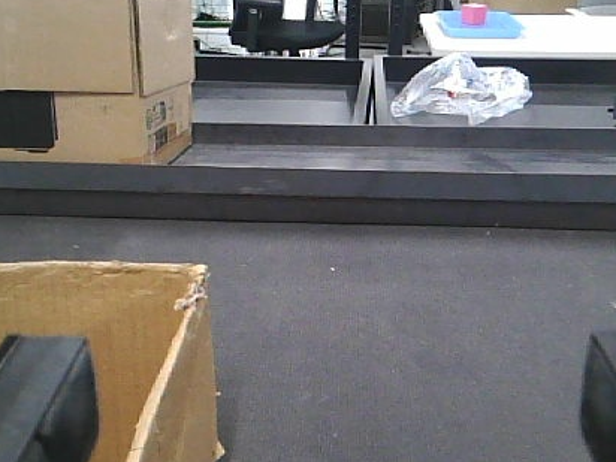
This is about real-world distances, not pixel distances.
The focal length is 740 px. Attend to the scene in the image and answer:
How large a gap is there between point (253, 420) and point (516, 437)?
213 mm

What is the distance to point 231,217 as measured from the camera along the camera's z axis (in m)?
0.956

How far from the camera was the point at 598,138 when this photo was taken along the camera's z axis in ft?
3.732

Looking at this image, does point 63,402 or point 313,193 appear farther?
point 313,193

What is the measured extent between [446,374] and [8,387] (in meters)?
0.617

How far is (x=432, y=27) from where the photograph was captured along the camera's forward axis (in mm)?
2273

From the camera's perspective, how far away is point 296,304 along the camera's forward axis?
2.579ft

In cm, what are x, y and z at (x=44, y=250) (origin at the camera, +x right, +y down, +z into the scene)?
(-31.2, 2.2, 89.8)

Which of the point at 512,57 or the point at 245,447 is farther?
the point at 512,57

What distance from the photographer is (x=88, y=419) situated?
0.103m

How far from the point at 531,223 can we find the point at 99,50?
57.5 cm

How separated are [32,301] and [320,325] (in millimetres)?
329

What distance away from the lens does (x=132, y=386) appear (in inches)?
19.90

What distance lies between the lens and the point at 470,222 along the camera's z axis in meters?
0.938

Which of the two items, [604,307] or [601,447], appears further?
[604,307]

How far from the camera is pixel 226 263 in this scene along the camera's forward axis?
2.828ft

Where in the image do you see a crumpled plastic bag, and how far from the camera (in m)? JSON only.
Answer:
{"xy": [458, 87], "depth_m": 1.578}

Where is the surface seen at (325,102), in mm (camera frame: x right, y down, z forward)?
(38, -280, 1601)
